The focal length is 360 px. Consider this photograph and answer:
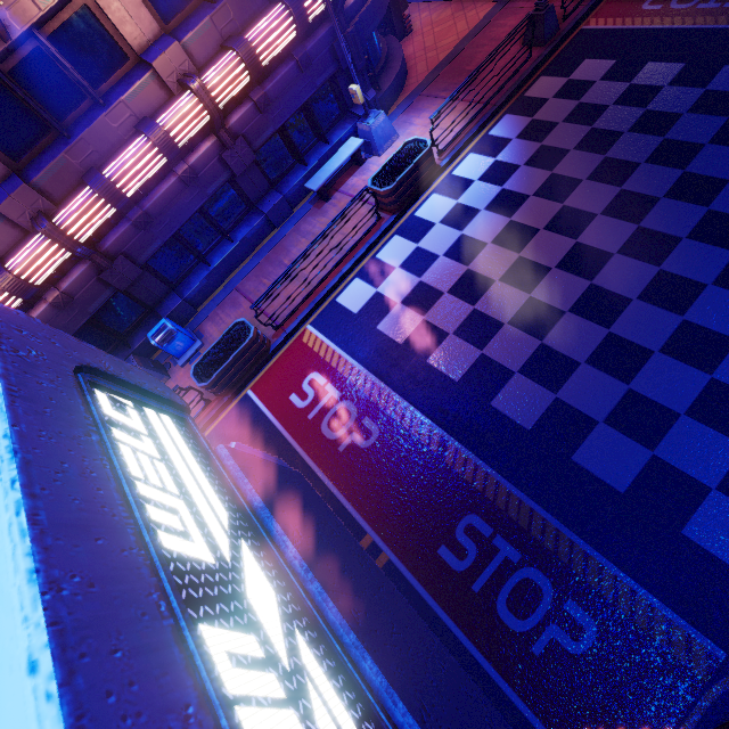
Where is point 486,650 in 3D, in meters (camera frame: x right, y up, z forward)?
(2.07, -4.84, 6.15)

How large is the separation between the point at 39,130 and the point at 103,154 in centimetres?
133

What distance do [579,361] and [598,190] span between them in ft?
15.9

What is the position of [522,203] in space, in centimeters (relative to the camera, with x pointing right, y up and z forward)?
(431, 440, 996)

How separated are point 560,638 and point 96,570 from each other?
7.51 metres

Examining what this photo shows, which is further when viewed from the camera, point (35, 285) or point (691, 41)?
point (691, 41)

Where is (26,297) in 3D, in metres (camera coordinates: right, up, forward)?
(-8.35, 1.65, 9.02)

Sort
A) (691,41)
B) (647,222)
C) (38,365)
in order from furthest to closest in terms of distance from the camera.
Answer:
1. (691,41)
2. (647,222)
3. (38,365)

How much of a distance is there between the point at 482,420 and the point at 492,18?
16.1 meters

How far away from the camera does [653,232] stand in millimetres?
8234

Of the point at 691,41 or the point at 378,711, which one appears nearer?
the point at 378,711

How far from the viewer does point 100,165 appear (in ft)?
30.4

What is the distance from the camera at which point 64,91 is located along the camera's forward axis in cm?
871

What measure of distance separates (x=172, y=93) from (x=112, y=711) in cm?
1260

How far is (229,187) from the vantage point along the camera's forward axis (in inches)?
484

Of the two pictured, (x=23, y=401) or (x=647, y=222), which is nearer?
(x=23, y=401)

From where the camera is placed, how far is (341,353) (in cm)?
1002

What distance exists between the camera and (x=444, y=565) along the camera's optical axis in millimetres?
6926

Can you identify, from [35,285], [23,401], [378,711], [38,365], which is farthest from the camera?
[35,285]

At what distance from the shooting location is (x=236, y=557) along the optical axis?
120cm

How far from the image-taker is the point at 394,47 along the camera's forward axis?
14477 mm

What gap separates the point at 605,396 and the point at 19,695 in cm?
844

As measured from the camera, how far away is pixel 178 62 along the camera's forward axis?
915 cm
